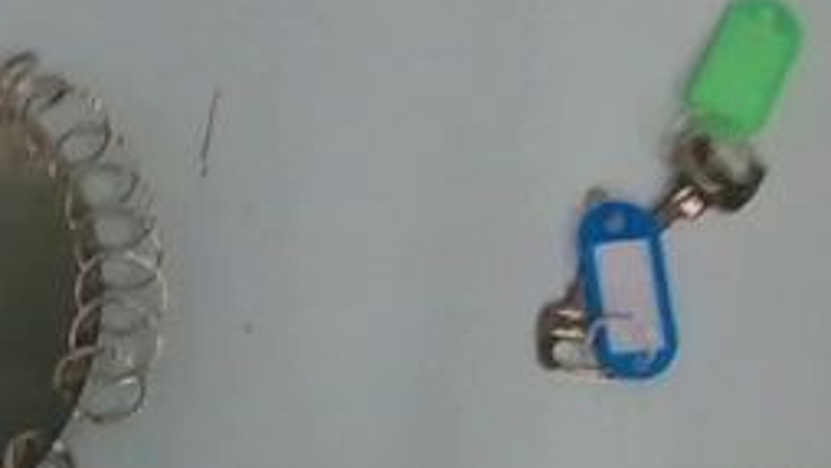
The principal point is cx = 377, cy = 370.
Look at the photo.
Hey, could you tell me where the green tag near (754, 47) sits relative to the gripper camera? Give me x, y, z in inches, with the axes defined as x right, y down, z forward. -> [4.1, -3.5, 14.0]
